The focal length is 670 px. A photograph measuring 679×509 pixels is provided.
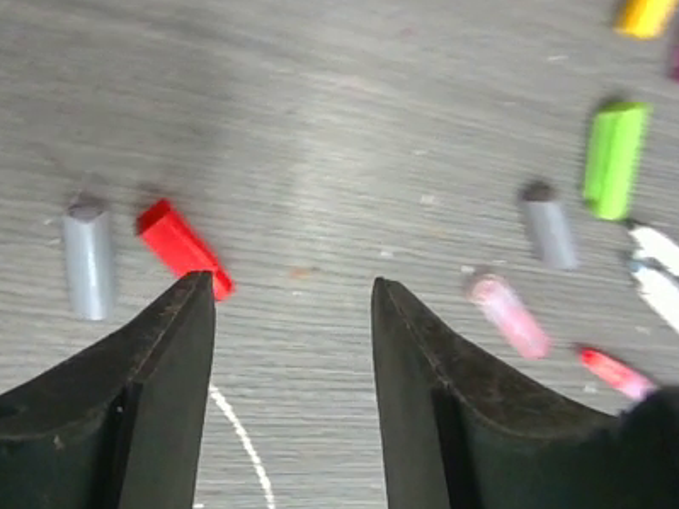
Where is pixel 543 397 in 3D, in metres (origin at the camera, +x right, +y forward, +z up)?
(0.025, 0.084, -0.017)

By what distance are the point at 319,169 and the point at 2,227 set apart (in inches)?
3.64

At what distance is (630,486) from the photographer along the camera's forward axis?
43 millimetres

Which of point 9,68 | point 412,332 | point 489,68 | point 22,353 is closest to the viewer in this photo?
point 412,332

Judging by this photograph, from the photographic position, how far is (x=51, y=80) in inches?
6.58

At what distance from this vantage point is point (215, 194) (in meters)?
0.196

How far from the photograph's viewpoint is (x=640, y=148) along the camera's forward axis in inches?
9.90

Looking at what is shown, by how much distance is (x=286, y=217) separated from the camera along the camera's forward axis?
0.208 meters

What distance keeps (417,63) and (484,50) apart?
0.92 inches

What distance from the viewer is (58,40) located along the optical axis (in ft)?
0.537

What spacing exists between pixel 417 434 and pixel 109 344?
0.047m

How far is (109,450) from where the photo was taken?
64 mm

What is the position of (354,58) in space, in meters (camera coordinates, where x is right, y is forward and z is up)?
(0.005, 0.196, 0.058)

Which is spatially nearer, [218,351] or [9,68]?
[9,68]

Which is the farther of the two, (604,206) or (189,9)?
(604,206)

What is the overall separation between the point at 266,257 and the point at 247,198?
0.021 meters

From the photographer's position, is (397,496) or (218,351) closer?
(397,496)

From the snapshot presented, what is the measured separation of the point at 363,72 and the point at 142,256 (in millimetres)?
86

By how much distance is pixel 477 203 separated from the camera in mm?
233

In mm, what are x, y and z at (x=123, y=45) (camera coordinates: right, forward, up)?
(-57, 170, 55)

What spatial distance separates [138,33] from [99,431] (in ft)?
0.441

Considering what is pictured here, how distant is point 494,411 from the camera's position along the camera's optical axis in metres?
0.077

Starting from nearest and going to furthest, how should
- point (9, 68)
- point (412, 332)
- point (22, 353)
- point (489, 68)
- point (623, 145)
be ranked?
point (412, 332)
point (9, 68)
point (22, 353)
point (489, 68)
point (623, 145)
